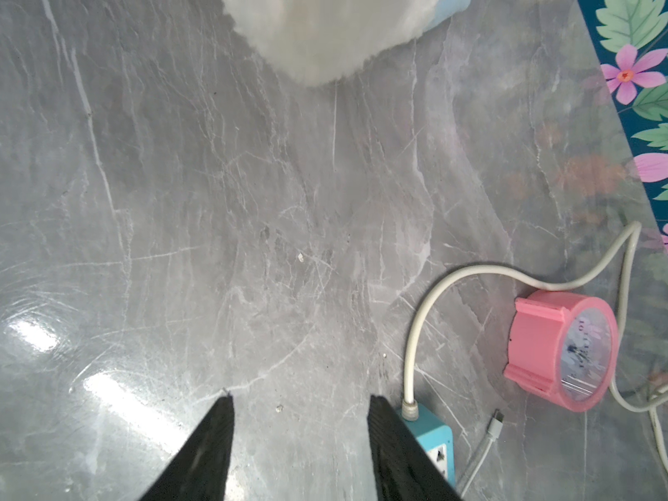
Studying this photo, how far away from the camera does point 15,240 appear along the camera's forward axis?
5.12 inches

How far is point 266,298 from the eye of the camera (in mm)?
191

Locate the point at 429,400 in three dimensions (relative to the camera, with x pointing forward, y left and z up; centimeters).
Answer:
(26.0, -8.3, -12.6)

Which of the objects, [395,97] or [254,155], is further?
[395,97]

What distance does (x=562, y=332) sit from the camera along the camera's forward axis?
271mm

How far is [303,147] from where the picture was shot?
19.9 cm

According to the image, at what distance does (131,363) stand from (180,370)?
0.028m

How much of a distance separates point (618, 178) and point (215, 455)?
0.508 m

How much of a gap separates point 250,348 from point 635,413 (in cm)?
54.3

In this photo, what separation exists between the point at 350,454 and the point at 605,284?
1.213 feet

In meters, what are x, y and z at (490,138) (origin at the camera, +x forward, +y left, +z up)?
(0.282, -0.146, 0.099)

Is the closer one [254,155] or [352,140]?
[254,155]

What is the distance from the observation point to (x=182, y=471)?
0.059m

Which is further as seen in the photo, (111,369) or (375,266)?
(375,266)

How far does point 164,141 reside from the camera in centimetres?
16.0

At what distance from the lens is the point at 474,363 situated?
11.13 inches

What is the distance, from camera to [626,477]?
0.420m
